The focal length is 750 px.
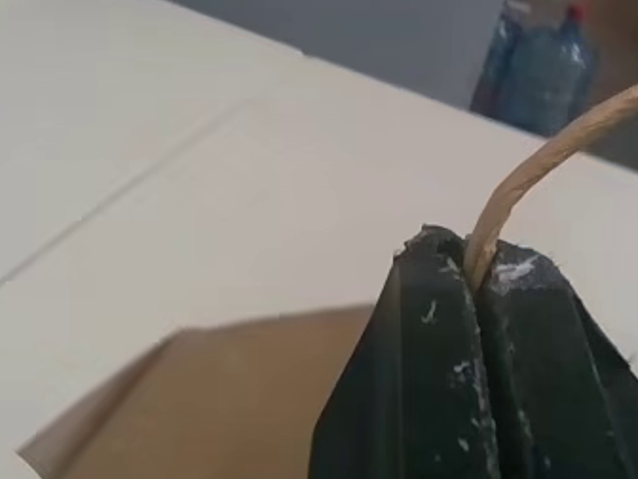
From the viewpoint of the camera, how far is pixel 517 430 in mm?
60

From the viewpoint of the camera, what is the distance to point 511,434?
0.201 ft

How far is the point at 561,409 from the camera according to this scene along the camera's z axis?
0.06 m

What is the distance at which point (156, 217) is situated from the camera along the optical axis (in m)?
0.44

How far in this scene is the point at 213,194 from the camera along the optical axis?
0.47m

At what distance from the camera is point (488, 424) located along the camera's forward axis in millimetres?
61

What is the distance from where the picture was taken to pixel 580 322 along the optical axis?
0.233 feet

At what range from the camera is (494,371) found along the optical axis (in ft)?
0.22

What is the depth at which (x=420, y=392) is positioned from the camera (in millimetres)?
63
